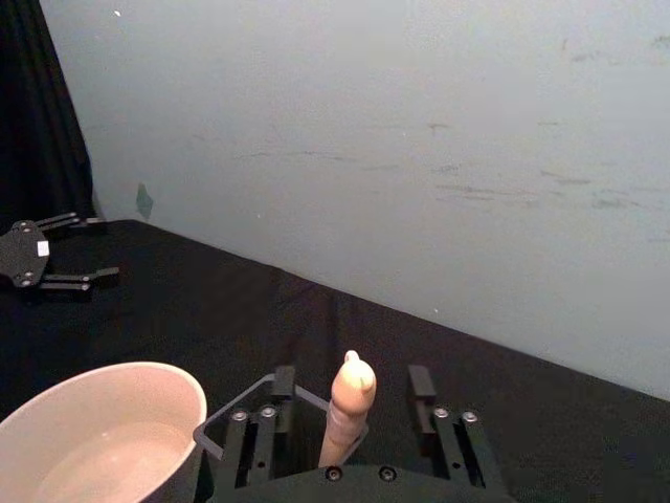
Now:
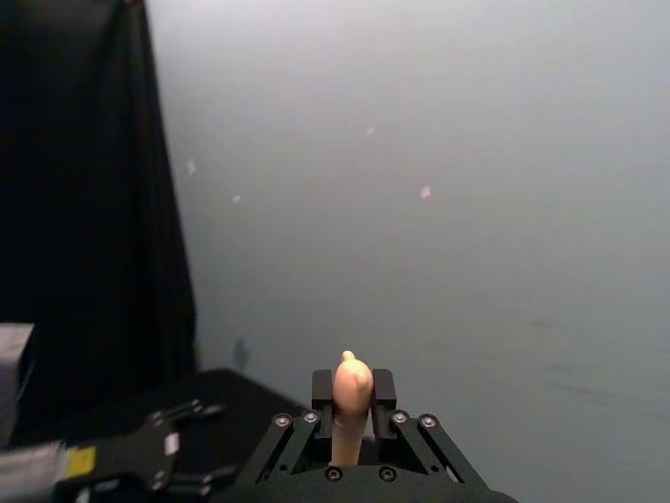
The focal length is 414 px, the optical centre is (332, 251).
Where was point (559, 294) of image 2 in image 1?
[456, 90]
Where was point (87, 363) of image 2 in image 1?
out of view
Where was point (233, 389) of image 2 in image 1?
[138, 234]
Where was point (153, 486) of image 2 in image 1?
[22, 284]
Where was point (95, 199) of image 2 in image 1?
out of view
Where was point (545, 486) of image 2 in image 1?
[429, 284]
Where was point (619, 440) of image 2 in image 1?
[493, 231]
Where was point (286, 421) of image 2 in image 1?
on the gripper
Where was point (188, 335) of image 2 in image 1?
[85, 187]
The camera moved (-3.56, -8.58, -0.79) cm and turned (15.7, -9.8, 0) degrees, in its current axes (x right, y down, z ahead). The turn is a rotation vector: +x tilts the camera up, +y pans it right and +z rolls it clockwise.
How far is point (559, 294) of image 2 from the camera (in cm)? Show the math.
In image 1: (456, 90)
Lens distortion: small
Without the rotation = (456, 90) rotated by (-15.7, 9.8, 0) degrees = (527, 205)
Parallax in y = 205 - 294 = -89 px
Pixels from centre = 205 - 251 = -46 px
Depth = (focal length × move down - pixels from centre × move ahead) / parallax = (414 × (-8.58) - (-46) × (-0.79)) / (-89) = (-3552.12 - 36.34) / (-89) = -3588.46 / (-89) = 40.3 cm
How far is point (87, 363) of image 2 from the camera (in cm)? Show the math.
In image 1: out of view, so can't triangulate
Estimated depth ≈ 90.9 cm
